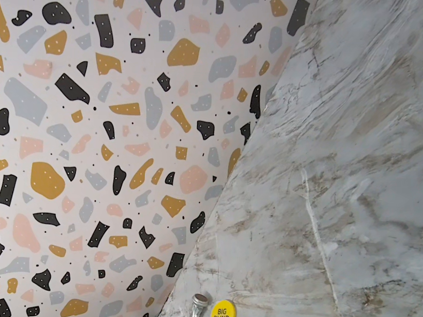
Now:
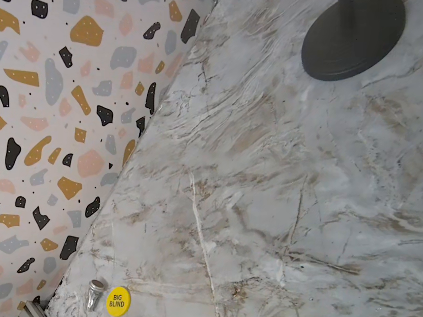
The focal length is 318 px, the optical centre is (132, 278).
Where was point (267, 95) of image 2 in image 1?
[401, 58]
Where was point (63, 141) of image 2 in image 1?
[164, 161]
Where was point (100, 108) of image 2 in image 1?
[200, 122]
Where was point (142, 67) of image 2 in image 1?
[243, 73]
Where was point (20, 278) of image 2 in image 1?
[129, 296]
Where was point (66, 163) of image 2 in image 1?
[168, 182]
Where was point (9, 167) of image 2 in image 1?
[116, 193]
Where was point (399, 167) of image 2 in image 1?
out of view
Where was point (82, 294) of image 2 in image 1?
[187, 309]
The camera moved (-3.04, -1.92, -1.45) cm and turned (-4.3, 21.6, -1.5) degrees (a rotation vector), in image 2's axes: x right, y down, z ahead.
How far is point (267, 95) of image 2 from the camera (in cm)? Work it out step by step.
Match in image 1: (401, 58)
Lens distortion: small, but non-square pixels can throw off triangulation
Estimated depth ≈ 48.4 cm
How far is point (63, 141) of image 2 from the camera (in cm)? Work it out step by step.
Match in image 1: (164, 161)
Lens distortion: small, but non-square pixels can throw off triangulation
Estimated depth ≈ 60.9 cm
